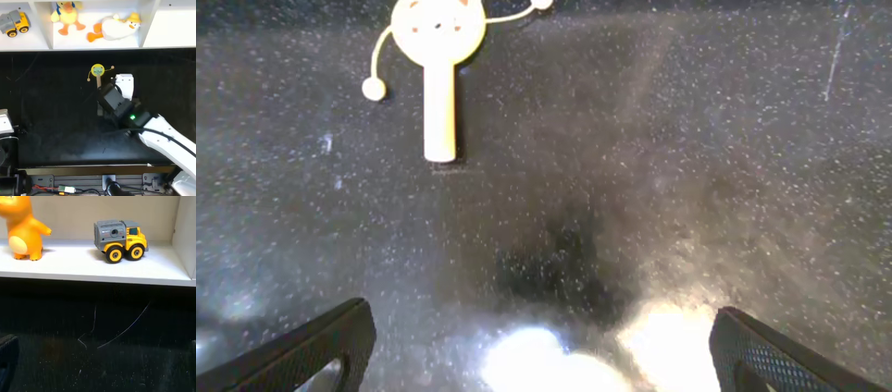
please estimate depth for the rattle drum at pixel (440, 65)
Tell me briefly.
18.4 centimeters from the camera.
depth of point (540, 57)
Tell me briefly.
Maybe 19.2 centimeters.
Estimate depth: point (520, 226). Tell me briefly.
That's 18.6 centimeters.
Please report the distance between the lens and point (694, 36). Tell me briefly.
About 18.7 centimeters.
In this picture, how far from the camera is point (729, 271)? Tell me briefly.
Somewhere near 17.7 centimeters.
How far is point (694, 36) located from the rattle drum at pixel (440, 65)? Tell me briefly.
Around 13.5 centimeters.
